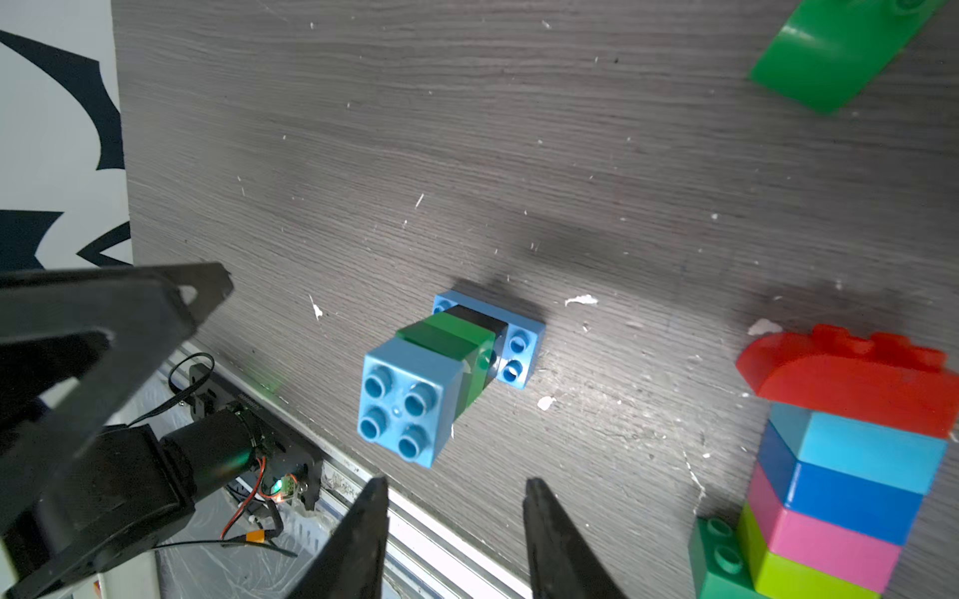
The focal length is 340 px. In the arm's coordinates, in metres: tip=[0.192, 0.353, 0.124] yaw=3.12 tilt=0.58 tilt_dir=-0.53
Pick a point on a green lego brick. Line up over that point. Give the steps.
Green lego brick: pixel (717, 564)
Where the gripper would land: (560, 365)
Gap right in the picture ≈ 0.076 m
Gap up in the picture ≈ -0.061 m
Picture right, in the arm's axes = (cos(yaw), sin(yaw)) = (cos(3.12), sin(3.12)) = (-1.000, 0.022)
Picture up, in the arm's axes = (-sin(yaw), cos(yaw)) = (-0.022, -1.000)
Move = gap right × picture right + gap up × picture up = 0.076 × (-1.000, 0.022) + (-0.061) × (-0.022, -1.000) = (-0.075, 0.063) m
Target = tip + move = (0.192, 0.353) + (-0.075, 0.063) = (0.117, 0.416) m
Length of the move = √((-0.075)² + 0.063²) = 0.098 m
Lined up before the move (within 0.02 m)? 0.098 ≥ 0.02, so no
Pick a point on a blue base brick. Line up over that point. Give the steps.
Blue base brick: pixel (850, 502)
Where the gripper would land: (560, 365)
Gap right in the picture ≈ 0.107 m
Gap up in the picture ≈ -0.016 m
Picture right, in the arm's axes = (cos(yaw), sin(yaw)) = (cos(3.12), sin(3.12)) = (-1.000, 0.022)
Picture up, in the arm's axes = (-sin(yaw), cos(yaw)) = (-0.022, -1.000)
Move = gap right × picture right + gap up × picture up = 0.107 × (-1.000, 0.022) + (-0.016) × (-0.022, -1.000) = (-0.107, 0.018) m
Target = tip + move = (0.192, 0.353) + (-0.107, 0.018) = (0.085, 0.371) m
Length of the move = √((-0.107)² + 0.018²) = 0.109 m
Lined up before the move (within 0.02 m)? 0.109 ≥ 0.02, so no
